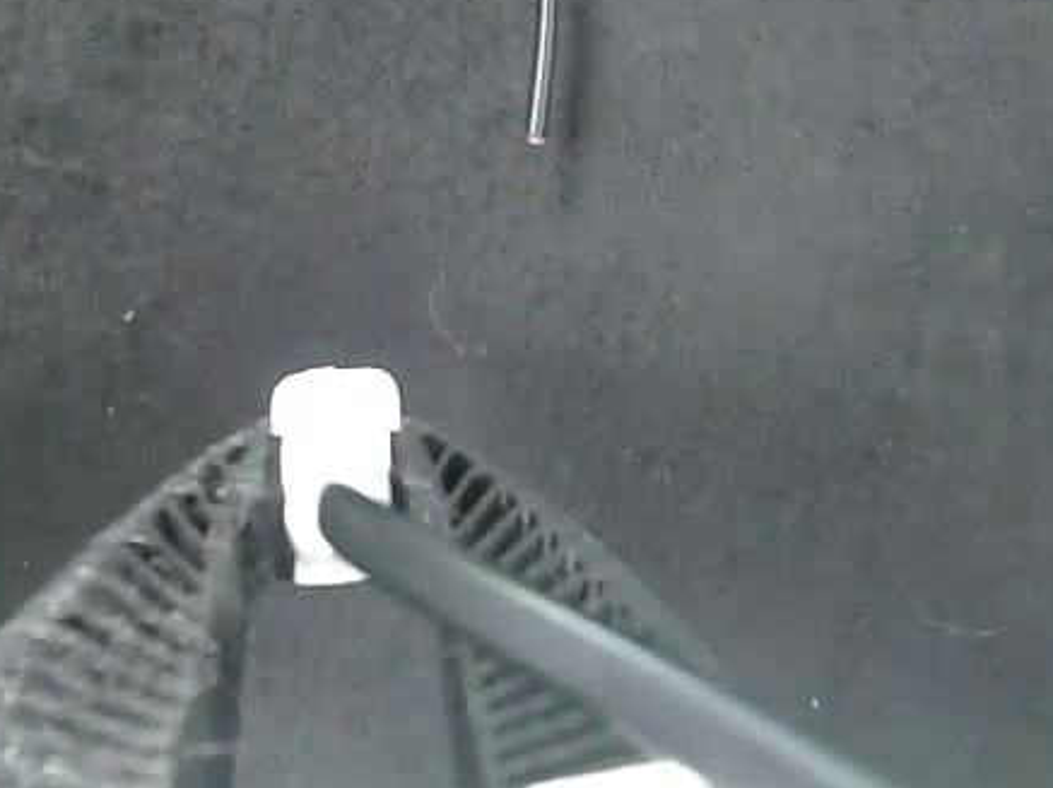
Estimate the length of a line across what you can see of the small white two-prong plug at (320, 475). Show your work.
Real size ~ 1.2 cm
Endpoints: (280, 475), (389, 475)
Size in pixels = 389 - 280 = 109 px
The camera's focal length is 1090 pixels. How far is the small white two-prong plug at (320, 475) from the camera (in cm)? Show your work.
Distance = focal length * real size / size in pixels = 1090 * 1.2 / 109 = 12.0 cm
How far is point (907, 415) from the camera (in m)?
0.185
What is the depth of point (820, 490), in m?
0.183
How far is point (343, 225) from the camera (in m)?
0.184
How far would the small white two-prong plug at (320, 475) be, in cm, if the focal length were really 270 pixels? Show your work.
Distance = focal length * real size / size in pixels = 270 * 1.2 / 109 = 3.0 cm
